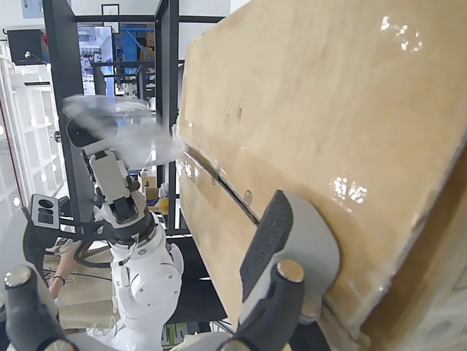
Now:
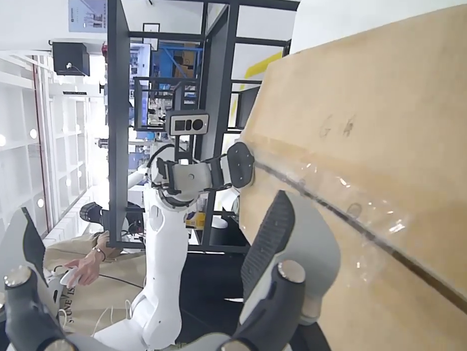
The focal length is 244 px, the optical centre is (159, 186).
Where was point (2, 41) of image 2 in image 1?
out of view
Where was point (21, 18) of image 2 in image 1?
out of view
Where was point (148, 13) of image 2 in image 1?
out of view
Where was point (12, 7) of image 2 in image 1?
out of view
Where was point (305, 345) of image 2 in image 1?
on the gripper
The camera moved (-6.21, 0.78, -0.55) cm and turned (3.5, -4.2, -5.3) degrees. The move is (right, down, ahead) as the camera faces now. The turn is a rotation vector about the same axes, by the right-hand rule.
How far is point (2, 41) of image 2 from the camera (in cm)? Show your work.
In image 1: out of view, so can't triangulate
Depth by eye ~ 322.7 cm
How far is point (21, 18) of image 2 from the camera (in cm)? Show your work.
In image 1: out of view, so can't triangulate
Depth by eye ~ 314.9 cm
